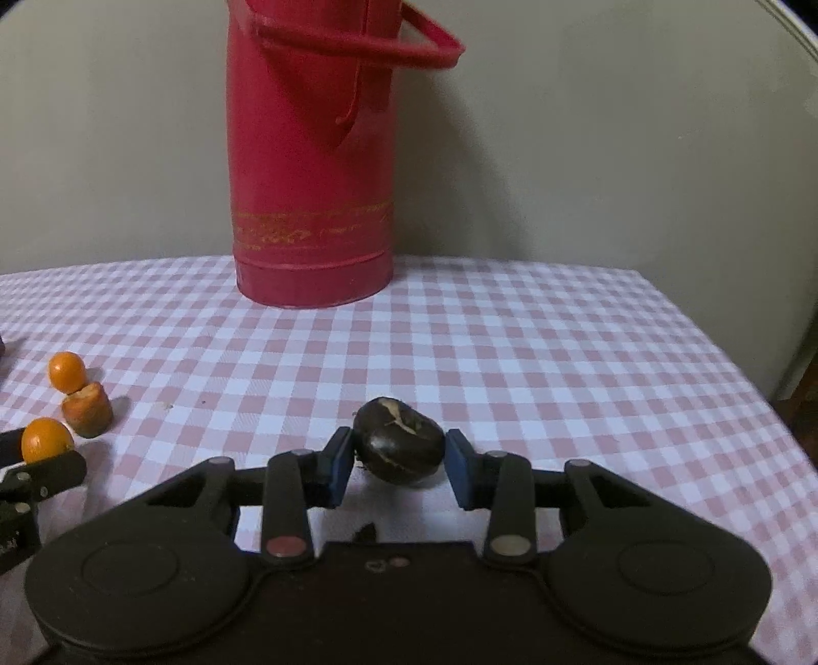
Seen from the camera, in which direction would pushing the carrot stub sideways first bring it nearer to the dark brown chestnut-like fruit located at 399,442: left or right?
right
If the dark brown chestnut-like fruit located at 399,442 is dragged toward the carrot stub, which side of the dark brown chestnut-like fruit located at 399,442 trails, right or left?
right
